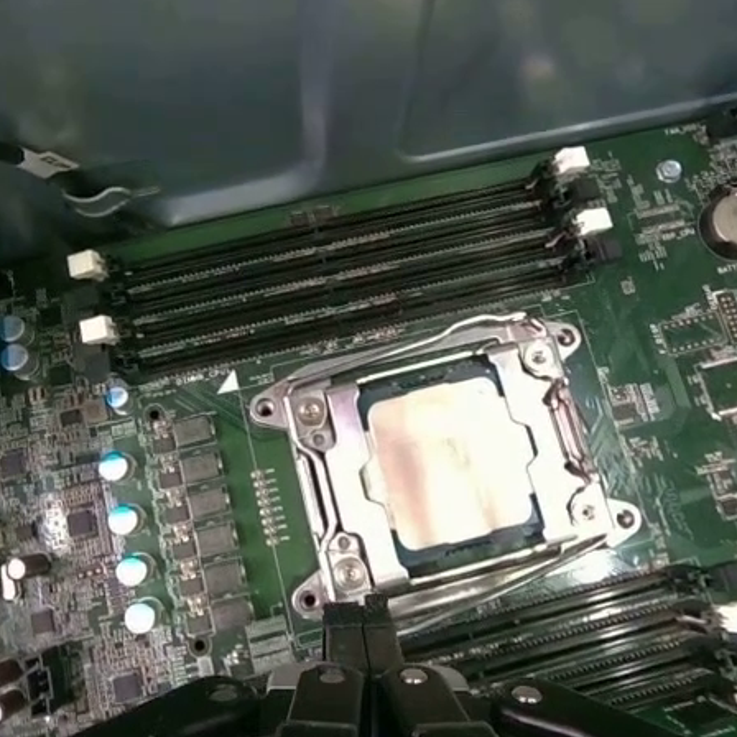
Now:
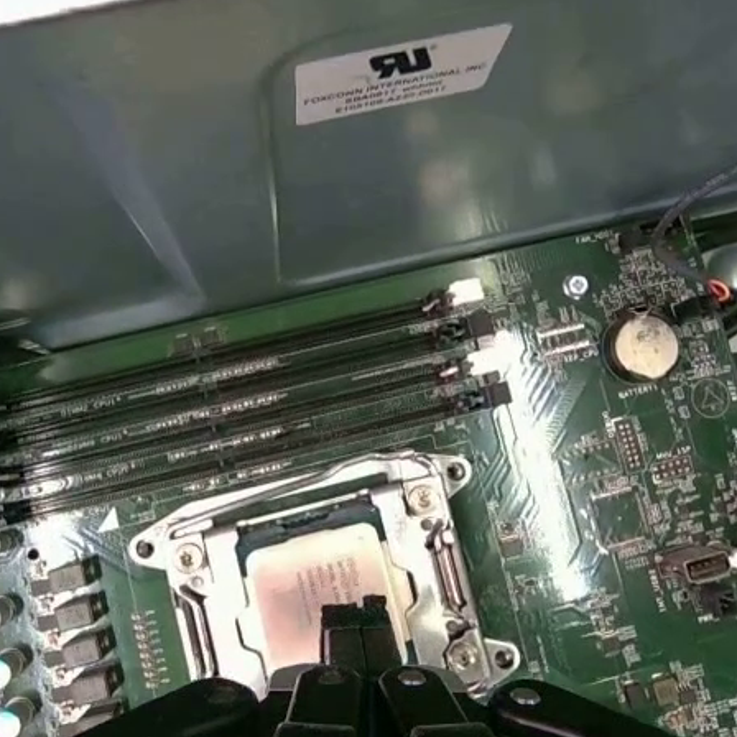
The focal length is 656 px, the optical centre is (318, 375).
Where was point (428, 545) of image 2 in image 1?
[545, 401]
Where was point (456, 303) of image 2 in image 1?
[563, 170]
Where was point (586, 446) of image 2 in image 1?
[690, 317]
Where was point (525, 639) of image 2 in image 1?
[644, 501]
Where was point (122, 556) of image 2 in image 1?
[242, 416]
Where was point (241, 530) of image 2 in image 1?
[360, 386]
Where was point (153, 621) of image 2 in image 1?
[273, 479]
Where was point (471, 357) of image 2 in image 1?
[580, 219]
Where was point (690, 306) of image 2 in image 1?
out of view
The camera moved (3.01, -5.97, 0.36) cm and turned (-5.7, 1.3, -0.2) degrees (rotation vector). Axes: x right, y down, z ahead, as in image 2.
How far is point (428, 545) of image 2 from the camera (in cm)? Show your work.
In image 1: (545, 401)
Lens distortion: small
Without the rotation = (545, 401) rotated by (5.7, -1.3, 0.2) degrees = (529, 336)
Disparity in y = 336 - 545 = -209 px
Pixels from centre = 336 - 375 = -39 px
Depth = (focal length · move down - pixels from centre · move ahead) / disparity = (656 · (-5.97) - (-39) · 0.36) / (-209) = (-3916.32 - (-14.04)) / (-209) = -3902.28 / (-209) = 18.7 cm
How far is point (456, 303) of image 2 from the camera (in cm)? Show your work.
In image 1: (563, 170)
Lens distortion: small
Without the rotation = (563, 170) rotated by (5.7, -1.3, 0.2) degrees = (556, 99)
Disparity in y = 99 - 303 = -204 px
Pixels from centre = 99 - 375 = -276 px
Depth = (focal length · move down - pixels from centre · move ahead) / disparity = (656 · (-5.97) - (-276) · 0.36) / (-204) = (-3916.32 - (-99.36)) / (-204) = -3816.96 / (-204) = 18.7 cm
